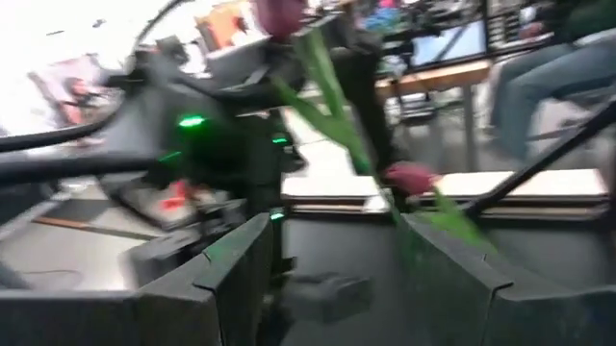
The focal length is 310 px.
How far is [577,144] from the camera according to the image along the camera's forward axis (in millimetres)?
459

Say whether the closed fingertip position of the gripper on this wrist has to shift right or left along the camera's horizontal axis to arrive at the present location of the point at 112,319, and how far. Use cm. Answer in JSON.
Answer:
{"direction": "left", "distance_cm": 3.3}

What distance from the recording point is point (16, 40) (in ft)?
9.773

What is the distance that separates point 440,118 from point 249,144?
105.83 inches

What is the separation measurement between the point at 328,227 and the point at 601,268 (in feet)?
1.619

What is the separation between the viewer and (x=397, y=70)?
5.470 feet

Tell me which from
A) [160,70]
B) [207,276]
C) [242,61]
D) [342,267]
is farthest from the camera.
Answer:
[342,267]

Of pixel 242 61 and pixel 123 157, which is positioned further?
pixel 242 61

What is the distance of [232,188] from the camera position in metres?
0.213

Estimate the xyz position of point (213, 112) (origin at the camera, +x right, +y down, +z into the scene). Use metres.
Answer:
(-0.062, -0.040, 0.199)

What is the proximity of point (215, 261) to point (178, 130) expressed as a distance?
13.4cm

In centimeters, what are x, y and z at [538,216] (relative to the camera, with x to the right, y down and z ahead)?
(42.7, 7.7, 57.6)

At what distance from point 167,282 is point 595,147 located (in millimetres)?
600

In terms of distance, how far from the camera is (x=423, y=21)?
159.8 cm

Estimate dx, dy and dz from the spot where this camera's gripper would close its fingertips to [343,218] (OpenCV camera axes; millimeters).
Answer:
(72, 88, 664)

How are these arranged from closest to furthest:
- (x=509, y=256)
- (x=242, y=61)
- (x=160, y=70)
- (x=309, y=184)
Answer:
(x=160, y=70) → (x=242, y=61) → (x=509, y=256) → (x=309, y=184)

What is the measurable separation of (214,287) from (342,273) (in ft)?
1.954

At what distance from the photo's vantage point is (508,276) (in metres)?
0.063

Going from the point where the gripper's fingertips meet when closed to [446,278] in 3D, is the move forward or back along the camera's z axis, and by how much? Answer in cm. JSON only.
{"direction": "back", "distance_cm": 3.5}

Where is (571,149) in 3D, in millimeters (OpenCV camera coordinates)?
(395, -40, 466)

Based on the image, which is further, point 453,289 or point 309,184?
point 309,184

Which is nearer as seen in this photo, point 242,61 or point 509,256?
point 242,61

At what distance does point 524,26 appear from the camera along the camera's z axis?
4.422 feet

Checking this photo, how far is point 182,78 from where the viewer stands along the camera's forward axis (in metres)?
0.201

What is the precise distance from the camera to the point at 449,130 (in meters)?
2.399

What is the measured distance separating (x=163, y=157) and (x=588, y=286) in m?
0.588

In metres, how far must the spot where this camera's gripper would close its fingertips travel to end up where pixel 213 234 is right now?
0.115
